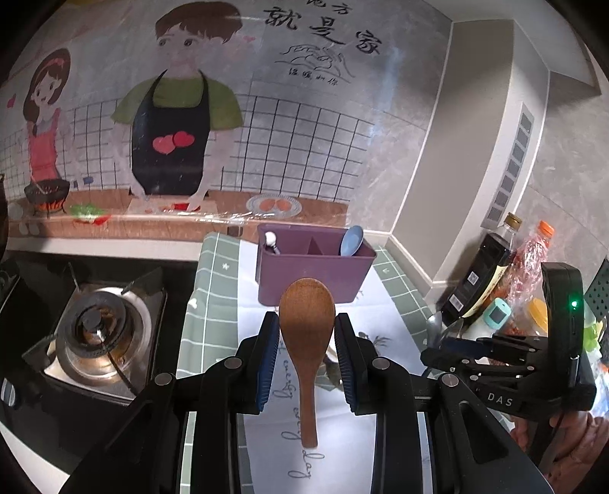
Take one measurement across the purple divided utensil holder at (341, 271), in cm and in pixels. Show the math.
Actual size: about 18.4 cm
Edges: (256, 263), (369, 269)
Apparent size = sqrt((369 - 256)^2 + (269 - 263)^2) = 113 px
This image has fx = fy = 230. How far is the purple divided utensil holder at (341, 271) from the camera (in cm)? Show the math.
Depth = focal length * actual size / apparent size = 230 * 18.4 / 113 = 37.5 cm
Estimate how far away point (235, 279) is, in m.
0.404
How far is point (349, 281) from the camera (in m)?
0.390
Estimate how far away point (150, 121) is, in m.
0.310
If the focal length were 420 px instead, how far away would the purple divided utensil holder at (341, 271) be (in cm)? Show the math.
Depth = focal length * actual size / apparent size = 420 * 18.4 / 113 = 68.4 cm
